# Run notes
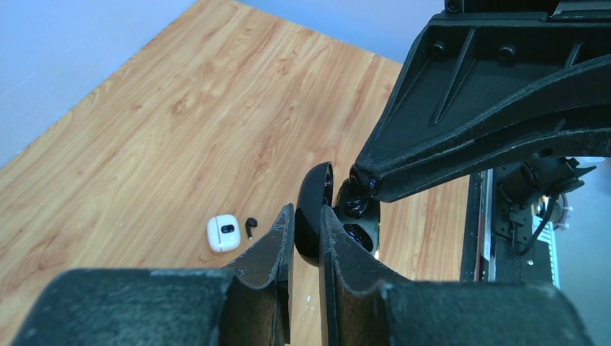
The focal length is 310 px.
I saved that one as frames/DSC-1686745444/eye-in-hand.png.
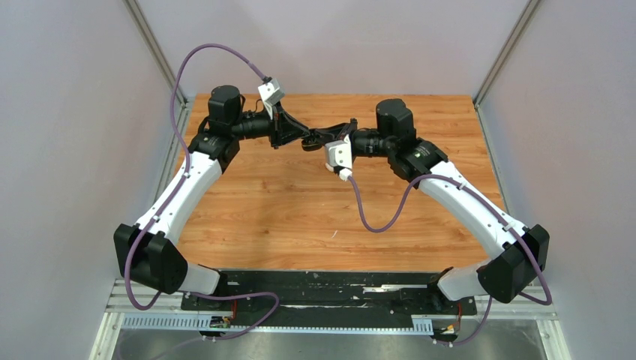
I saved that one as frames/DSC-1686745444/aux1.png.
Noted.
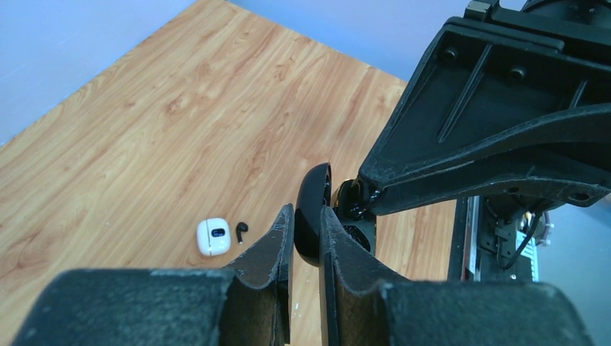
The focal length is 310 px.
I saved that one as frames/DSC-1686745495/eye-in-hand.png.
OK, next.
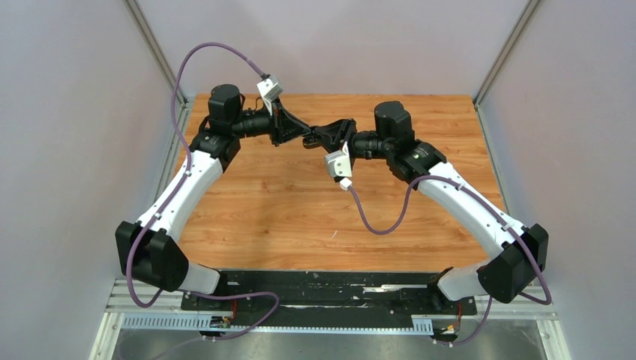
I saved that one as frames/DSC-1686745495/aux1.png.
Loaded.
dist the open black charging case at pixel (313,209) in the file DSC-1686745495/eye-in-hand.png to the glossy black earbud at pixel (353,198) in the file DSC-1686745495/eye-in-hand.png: 0.027 metres
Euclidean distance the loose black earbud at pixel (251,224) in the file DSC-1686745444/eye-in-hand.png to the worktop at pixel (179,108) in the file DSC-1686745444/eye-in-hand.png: 0.266 metres
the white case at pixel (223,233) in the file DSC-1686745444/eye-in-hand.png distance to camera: 0.440 metres
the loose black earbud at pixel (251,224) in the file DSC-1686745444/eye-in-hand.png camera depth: 0.471 metres
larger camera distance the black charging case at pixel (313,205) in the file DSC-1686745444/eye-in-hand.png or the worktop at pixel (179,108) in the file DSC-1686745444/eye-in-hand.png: the worktop
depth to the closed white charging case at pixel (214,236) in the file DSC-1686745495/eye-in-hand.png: 0.434 metres
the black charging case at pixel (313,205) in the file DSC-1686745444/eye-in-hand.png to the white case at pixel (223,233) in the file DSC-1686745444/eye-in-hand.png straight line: 0.330 metres
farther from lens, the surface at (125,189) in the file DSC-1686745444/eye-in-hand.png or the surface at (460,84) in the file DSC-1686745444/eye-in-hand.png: the surface at (125,189) in the file DSC-1686745444/eye-in-hand.png
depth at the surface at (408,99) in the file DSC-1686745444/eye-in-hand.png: 0.146 metres
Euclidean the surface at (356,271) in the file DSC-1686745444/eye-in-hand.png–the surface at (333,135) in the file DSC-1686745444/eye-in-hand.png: 0.531 metres
